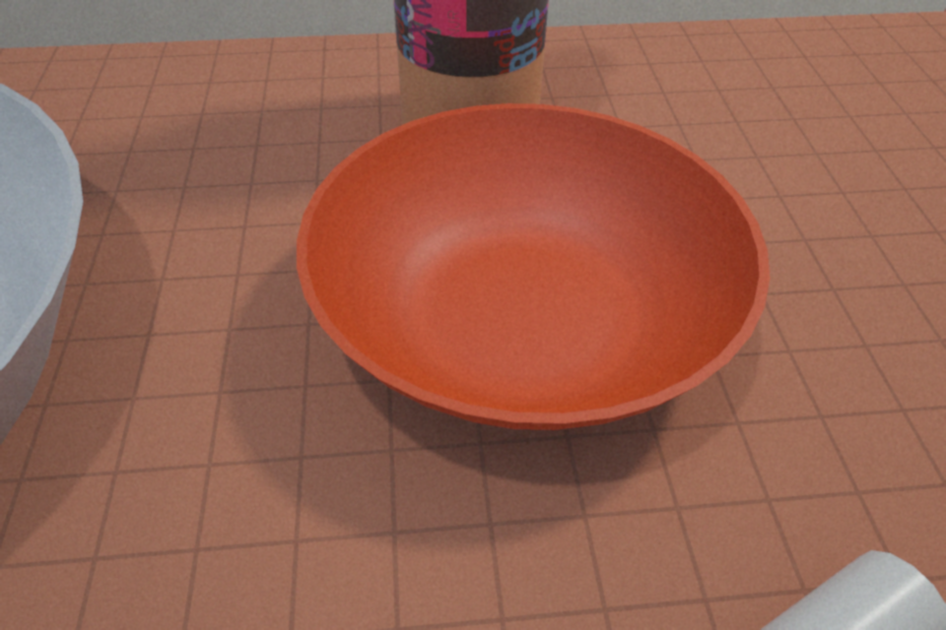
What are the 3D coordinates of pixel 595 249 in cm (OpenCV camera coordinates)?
(4.4, -2.4, 28.3)

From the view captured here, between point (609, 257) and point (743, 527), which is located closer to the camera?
point (743, 527)

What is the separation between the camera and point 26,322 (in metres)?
0.203

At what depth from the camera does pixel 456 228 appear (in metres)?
0.286

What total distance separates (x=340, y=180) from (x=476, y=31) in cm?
7.7

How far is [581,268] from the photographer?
0.277m

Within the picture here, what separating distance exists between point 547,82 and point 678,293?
0.156 meters

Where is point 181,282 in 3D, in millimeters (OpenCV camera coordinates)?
(-103, -12, 276)

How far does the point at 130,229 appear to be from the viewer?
11.62 inches

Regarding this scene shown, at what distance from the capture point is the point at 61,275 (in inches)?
8.44

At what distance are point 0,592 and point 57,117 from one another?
22.3 cm

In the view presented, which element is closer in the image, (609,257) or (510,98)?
(609,257)

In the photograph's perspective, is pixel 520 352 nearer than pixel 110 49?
Yes

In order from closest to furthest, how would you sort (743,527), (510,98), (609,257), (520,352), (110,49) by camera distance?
1. (743,527)
2. (520,352)
3. (609,257)
4. (510,98)
5. (110,49)

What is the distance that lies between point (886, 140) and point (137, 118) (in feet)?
1.075

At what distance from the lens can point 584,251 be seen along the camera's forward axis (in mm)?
283

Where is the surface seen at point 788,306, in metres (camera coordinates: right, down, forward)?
(0.109, -0.003, 0.271)

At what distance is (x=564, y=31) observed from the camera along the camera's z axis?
403mm

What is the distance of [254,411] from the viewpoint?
9.40 inches

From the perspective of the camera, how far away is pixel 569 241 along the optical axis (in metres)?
0.286

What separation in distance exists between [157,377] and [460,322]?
98 millimetres

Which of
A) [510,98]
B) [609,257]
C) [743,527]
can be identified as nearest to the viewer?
[743,527]

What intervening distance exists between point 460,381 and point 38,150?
166 mm
